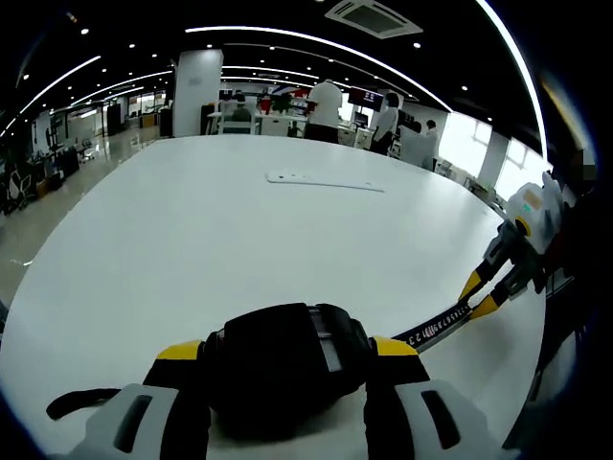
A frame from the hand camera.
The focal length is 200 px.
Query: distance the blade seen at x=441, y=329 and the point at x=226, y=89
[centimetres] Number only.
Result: 687.9
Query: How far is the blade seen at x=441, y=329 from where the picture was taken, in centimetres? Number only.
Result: 15.5
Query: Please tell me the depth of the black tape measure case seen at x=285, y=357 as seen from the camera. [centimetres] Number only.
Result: 5.8
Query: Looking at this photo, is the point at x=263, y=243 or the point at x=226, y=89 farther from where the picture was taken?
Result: point at x=226, y=89
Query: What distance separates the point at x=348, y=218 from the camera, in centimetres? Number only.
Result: 31.7
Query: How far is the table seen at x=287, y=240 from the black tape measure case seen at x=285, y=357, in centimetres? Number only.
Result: 19.3
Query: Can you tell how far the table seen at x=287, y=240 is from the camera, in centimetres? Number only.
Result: 24.7
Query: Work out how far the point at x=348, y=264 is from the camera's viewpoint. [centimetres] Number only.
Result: 22.8
